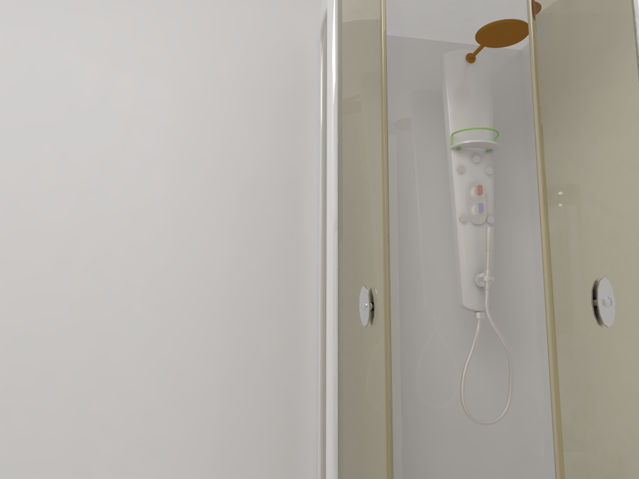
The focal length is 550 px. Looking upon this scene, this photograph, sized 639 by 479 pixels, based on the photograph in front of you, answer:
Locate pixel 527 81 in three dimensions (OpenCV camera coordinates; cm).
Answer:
(85, -65, 227)

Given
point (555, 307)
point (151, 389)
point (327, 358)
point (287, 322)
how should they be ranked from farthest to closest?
point (287, 322) > point (151, 389) > point (327, 358) > point (555, 307)

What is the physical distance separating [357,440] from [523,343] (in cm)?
94

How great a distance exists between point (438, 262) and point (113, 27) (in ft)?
4.88

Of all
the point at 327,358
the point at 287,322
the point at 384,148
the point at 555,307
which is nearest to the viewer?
the point at 555,307

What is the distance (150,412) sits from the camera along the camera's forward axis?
6.06 feet

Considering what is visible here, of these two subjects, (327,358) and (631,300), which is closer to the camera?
(631,300)

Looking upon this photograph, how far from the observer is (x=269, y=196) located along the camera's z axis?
6.70 feet

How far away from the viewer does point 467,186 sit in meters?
1.97

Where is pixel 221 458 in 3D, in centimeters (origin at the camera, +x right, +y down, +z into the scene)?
(-33, 74, 187)

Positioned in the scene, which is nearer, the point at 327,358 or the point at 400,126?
the point at 327,358

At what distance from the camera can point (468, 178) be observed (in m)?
1.97

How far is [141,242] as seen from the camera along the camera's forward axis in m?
1.93

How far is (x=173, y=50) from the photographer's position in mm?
2057

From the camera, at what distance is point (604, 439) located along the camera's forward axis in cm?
119

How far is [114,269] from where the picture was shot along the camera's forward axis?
6.22 ft

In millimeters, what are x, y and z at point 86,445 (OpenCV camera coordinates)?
(-755, 666, 1793)

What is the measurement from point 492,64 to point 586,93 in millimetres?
826

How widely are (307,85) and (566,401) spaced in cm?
145

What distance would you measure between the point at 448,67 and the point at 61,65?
1397mm

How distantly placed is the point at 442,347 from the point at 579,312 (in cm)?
87

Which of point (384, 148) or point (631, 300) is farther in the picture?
point (384, 148)

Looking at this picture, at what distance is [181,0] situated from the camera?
6.87ft
